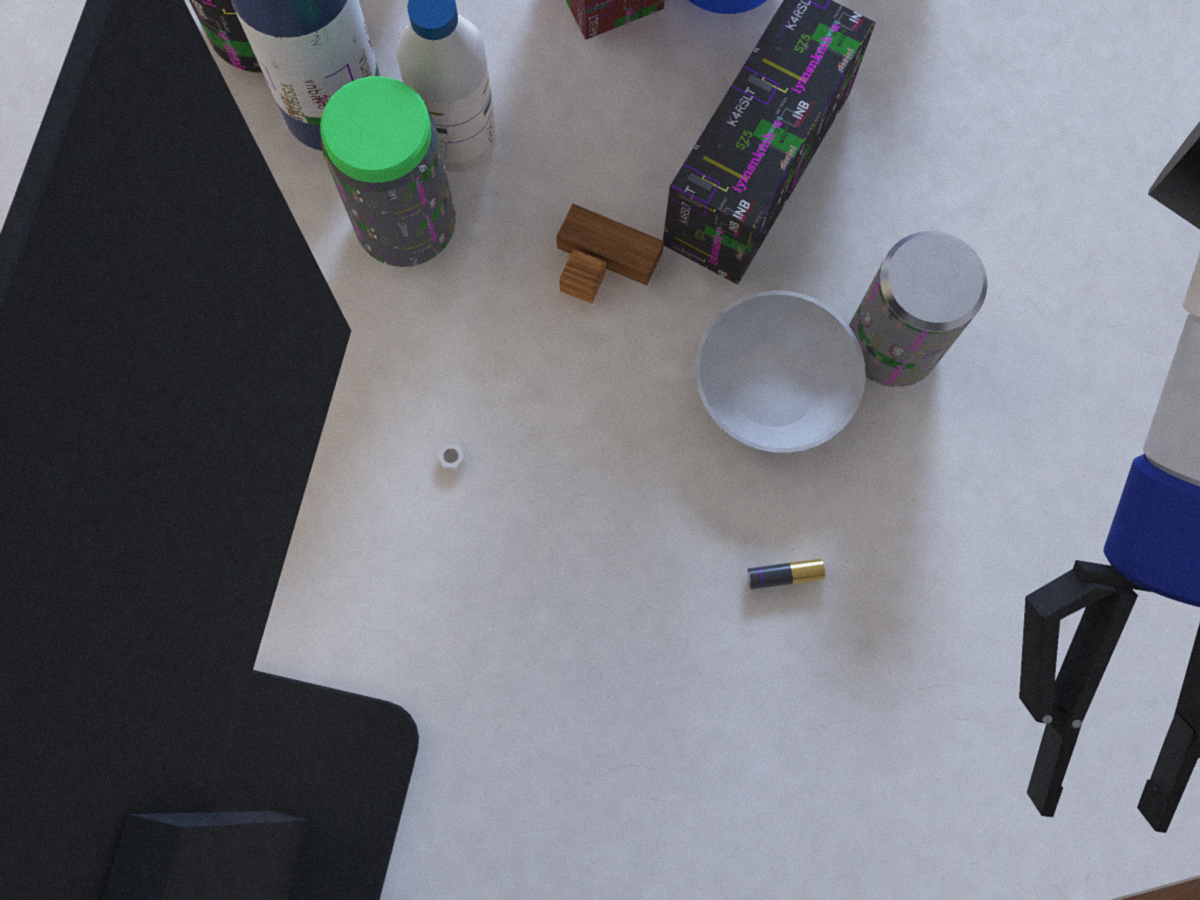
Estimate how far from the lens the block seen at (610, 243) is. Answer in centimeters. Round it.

93

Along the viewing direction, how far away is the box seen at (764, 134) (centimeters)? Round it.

87

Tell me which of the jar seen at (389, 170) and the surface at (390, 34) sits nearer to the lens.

jar seen at (389, 170)

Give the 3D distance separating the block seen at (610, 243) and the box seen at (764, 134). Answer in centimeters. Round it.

13

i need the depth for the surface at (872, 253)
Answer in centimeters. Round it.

95

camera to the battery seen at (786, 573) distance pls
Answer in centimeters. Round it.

88

